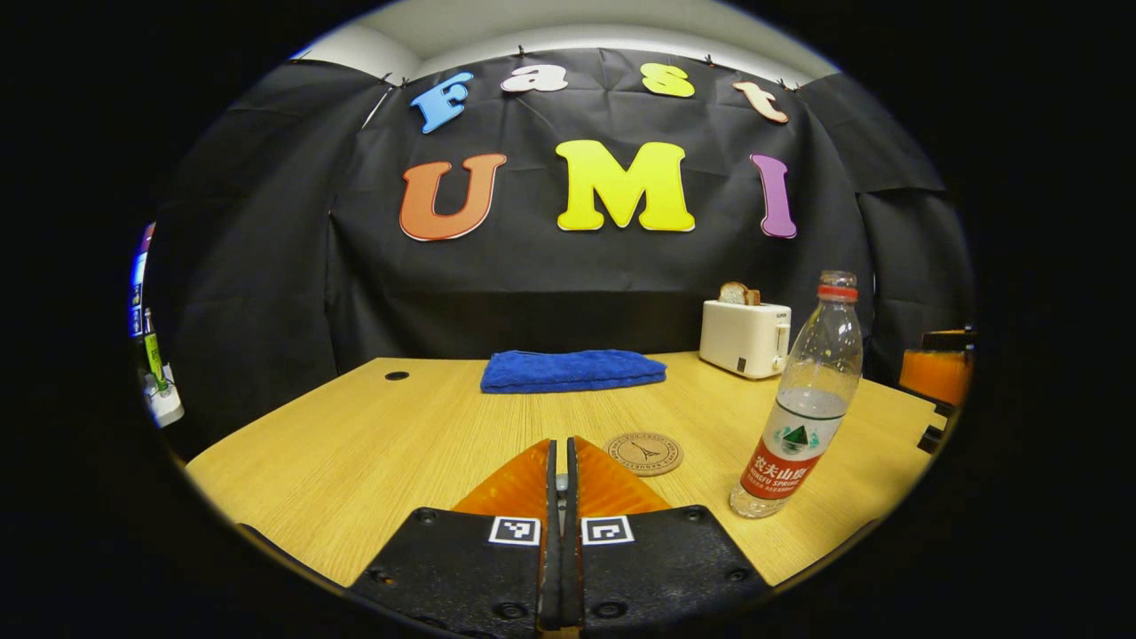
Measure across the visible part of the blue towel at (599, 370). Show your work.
Actual size ~ 33.0 cm
Opposite edges: (484, 372), (664, 370)
Size in pixels = sqrt((664 - 484)**2 + (372 - 370)**2) = 180 px
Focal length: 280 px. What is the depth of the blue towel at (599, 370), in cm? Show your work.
Depth = focal length * actual size / size in pixels = 280 * 33.0 / 180 = 51.3 cm
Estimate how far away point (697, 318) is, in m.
0.66
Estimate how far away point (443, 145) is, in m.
0.64
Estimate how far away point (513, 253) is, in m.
0.64
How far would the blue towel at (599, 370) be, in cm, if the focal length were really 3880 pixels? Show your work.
Depth = focal length * actual size / size in pixels = 3880 * 33.0 / 180 = 711.3 cm
